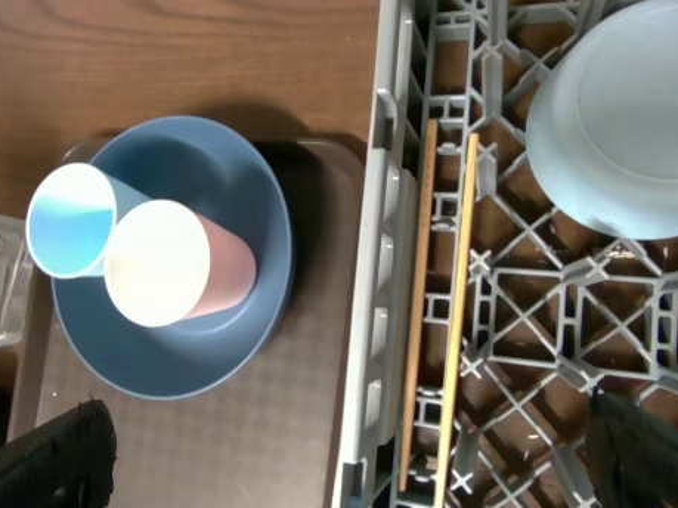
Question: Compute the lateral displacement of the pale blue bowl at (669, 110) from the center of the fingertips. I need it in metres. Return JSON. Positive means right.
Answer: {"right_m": 0.146}

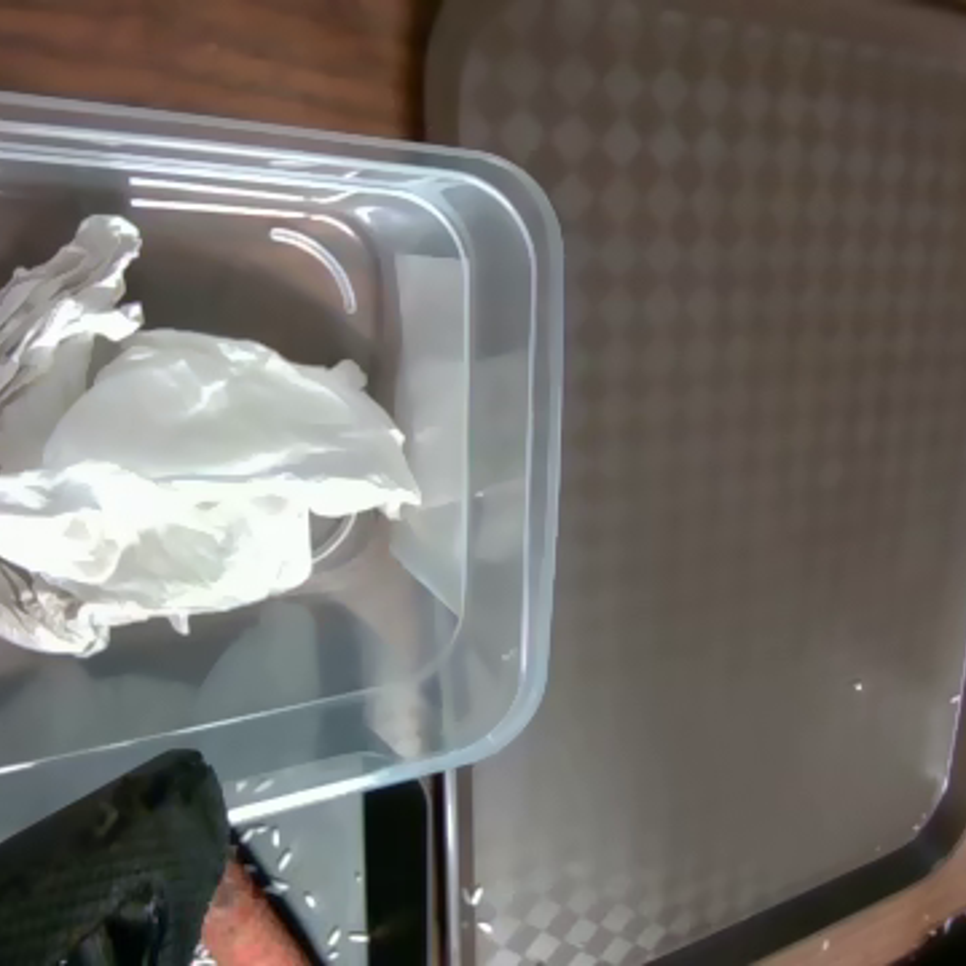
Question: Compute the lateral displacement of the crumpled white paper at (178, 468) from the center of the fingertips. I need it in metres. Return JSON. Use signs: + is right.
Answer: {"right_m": -0.092}

